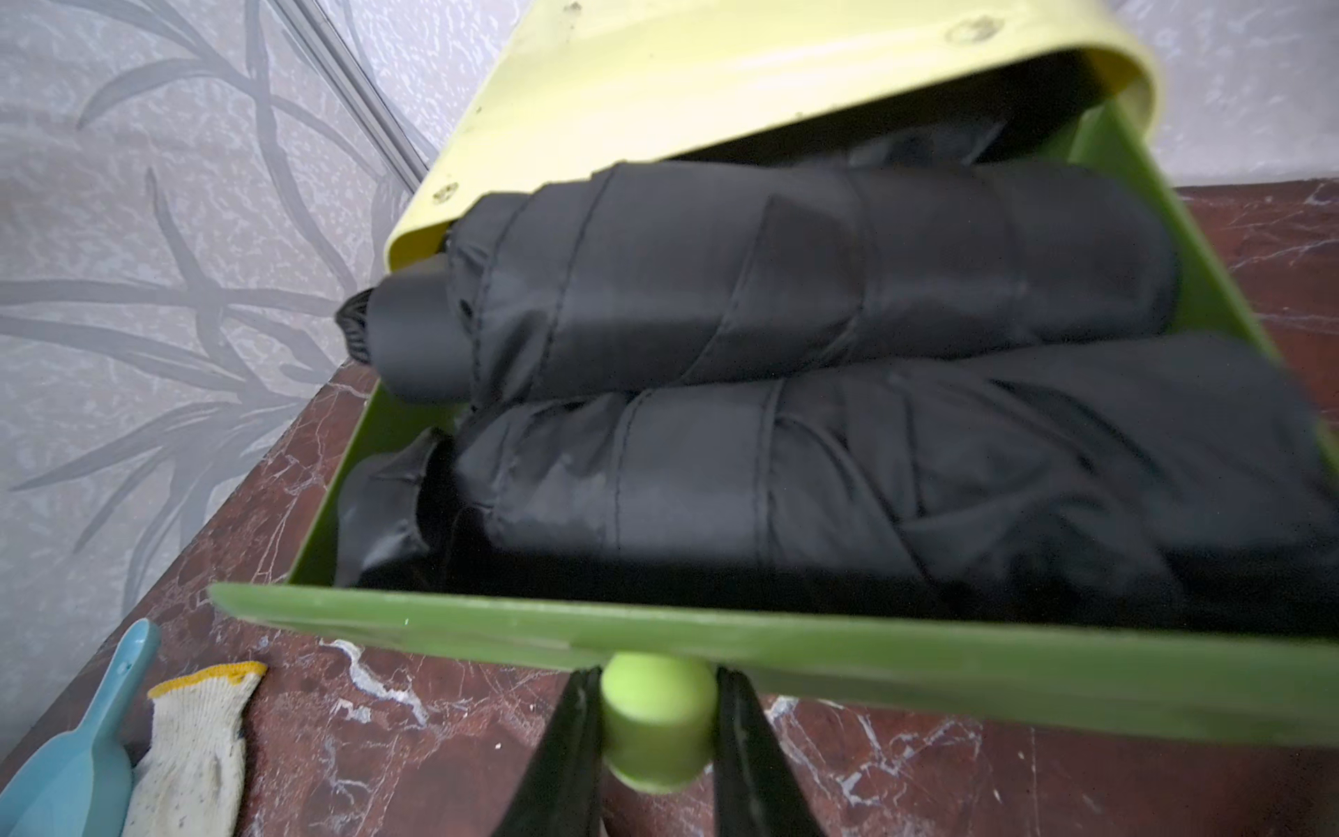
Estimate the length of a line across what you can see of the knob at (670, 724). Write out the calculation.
Physical span ≈ 1.8 cm
Endpoints: (604, 720), (712, 728)
Span in pixels = √((712 - 604)² + (728 - 720)²) = 108 px
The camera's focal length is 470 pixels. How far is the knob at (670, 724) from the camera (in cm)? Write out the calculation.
Distance from the camera = focal length · physical span / span in pixels = 470 · 1.8 / 108 = 7.8 cm
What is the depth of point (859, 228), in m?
0.088
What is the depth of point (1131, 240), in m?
0.085
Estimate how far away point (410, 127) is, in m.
0.624
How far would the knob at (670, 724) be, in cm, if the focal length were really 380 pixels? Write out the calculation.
Distance from the camera = focal length · physical span / span in pixels = 380 · 1.8 / 108 = 6.3 cm
